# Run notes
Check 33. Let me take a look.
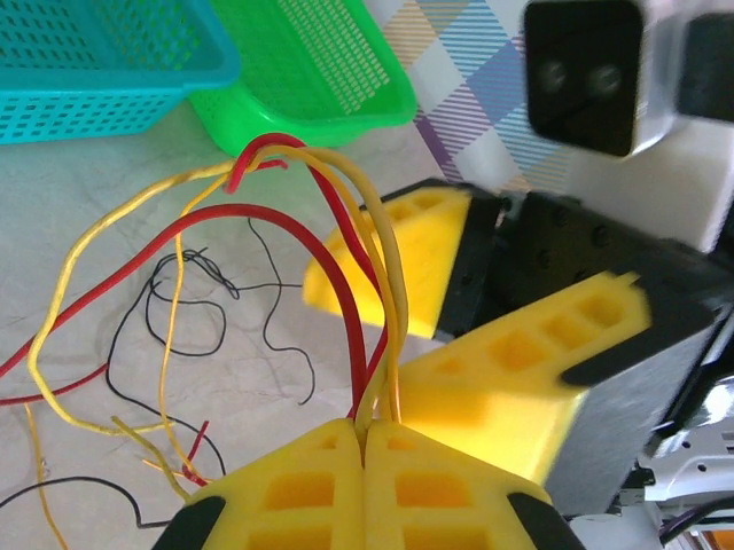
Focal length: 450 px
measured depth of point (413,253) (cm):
15.0
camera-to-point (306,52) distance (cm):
56.9
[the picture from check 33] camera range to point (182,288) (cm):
34.9
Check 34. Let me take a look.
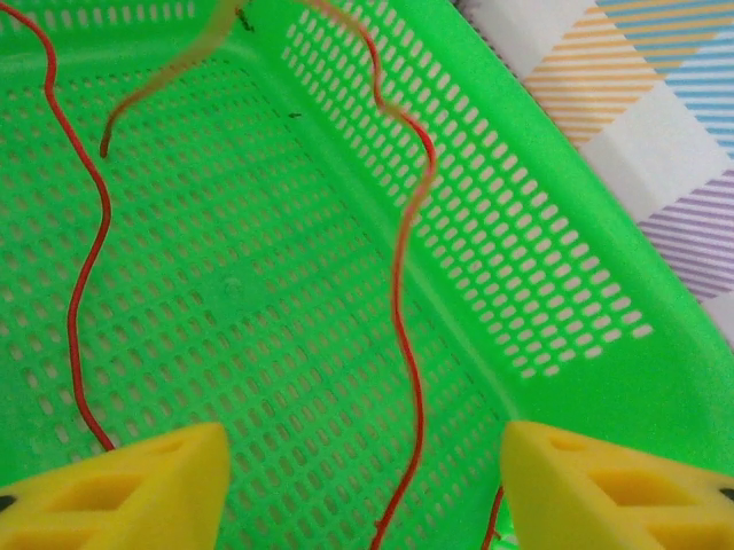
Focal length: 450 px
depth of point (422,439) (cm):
21.3
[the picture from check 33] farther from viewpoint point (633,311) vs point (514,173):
point (514,173)
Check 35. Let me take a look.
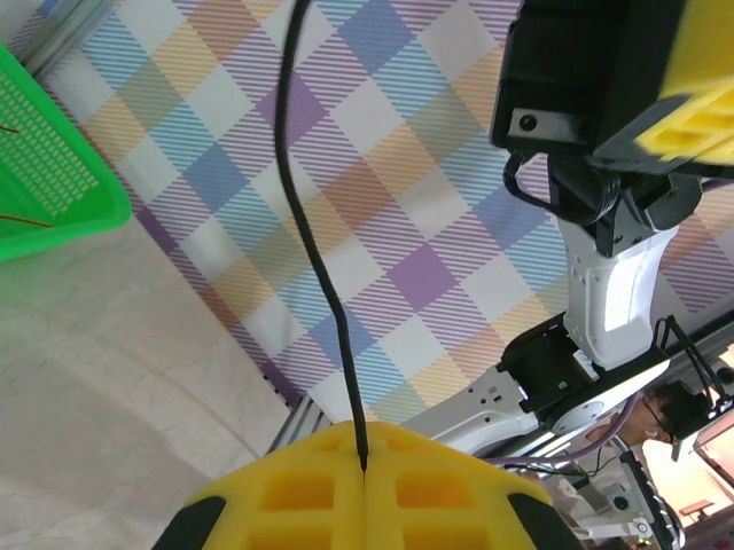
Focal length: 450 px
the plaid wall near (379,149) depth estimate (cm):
72.5
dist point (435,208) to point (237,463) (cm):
47.3
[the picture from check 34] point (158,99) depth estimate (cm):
23.6
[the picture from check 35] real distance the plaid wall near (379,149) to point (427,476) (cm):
69.6
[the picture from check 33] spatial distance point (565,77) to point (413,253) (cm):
6.8
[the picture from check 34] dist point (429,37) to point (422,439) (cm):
18.9
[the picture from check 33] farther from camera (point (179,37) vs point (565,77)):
point (179,37)
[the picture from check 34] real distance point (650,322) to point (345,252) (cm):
14.5
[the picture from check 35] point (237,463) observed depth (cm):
56.1
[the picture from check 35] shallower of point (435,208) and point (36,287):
point (36,287)
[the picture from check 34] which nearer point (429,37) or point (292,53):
point (429,37)
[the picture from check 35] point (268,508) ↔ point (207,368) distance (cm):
60.4
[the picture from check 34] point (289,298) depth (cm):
21.8
